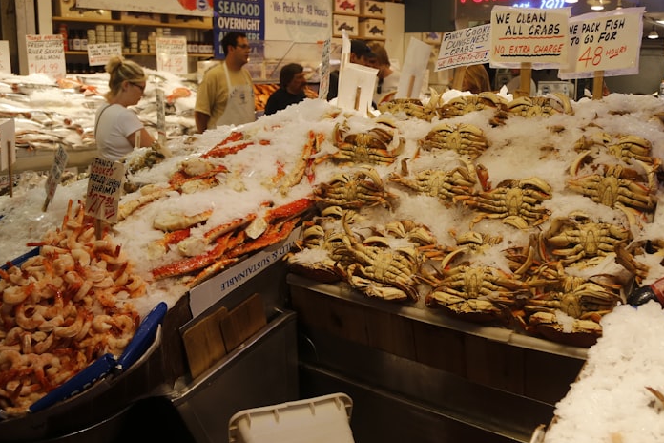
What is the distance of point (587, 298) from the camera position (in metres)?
1.95

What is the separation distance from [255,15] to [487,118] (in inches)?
332

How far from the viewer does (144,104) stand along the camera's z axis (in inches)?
264

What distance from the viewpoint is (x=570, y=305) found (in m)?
1.97

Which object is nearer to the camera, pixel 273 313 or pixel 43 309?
pixel 43 309

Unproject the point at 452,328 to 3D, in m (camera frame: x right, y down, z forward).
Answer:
(0.42, 0.37, 2.16)

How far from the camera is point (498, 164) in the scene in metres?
2.79

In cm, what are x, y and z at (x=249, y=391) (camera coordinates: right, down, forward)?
(-33, 68, 259)

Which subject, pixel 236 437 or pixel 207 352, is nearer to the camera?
pixel 236 437

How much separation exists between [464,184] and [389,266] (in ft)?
1.76

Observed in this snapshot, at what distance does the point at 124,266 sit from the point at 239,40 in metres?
3.97

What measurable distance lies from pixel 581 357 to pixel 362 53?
179 inches

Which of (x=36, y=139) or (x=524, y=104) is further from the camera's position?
(x=36, y=139)

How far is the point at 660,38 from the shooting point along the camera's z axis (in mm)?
10694

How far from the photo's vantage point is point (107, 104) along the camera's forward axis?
174 inches

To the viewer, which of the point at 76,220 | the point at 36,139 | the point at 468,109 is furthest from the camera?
the point at 36,139

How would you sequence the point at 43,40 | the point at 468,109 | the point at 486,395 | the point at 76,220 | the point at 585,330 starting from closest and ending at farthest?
the point at 585,330 → the point at 486,395 → the point at 76,220 → the point at 468,109 → the point at 43,40

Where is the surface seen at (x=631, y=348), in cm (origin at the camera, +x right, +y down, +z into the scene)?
(82, 35, 170)

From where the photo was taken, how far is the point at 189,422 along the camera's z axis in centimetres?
235

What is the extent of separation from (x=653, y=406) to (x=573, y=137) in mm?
1481

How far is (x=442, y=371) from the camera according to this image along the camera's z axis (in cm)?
231

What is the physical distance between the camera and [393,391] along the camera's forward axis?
2492mm

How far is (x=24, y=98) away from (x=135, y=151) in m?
3.16
